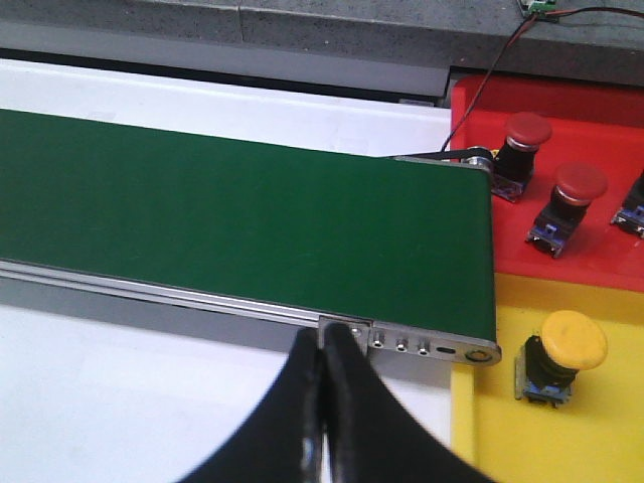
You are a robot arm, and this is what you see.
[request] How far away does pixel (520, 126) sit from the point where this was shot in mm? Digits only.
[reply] 413
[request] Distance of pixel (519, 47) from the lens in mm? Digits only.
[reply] 476
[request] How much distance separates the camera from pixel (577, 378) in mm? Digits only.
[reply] 353
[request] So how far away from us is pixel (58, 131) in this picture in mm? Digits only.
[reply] 422
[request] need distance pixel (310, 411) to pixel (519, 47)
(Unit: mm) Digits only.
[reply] 486
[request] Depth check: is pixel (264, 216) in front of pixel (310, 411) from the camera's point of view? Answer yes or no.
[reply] no
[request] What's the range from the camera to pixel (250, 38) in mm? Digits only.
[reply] 523
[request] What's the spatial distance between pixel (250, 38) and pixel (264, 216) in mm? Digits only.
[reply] 251
